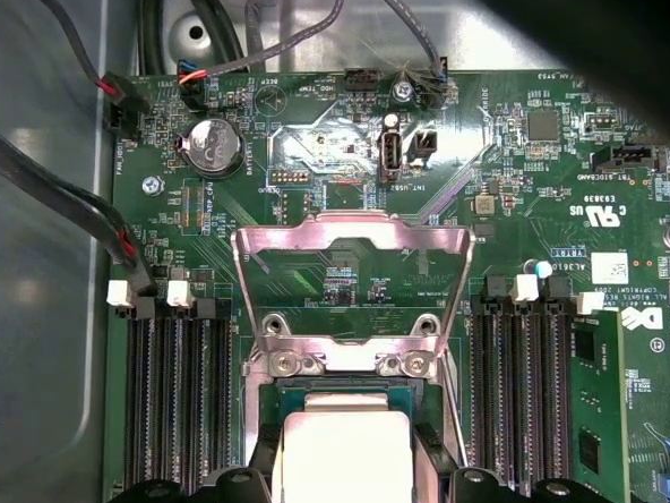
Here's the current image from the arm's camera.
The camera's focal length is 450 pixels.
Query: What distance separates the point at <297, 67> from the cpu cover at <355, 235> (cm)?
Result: 10.3 centimetres
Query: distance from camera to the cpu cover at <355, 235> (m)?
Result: 0.113 metres
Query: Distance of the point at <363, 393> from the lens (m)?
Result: 0.148 metres
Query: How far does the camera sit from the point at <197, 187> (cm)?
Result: 16.9 centimetres
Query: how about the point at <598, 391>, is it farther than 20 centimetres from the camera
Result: no
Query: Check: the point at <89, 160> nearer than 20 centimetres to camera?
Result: yes
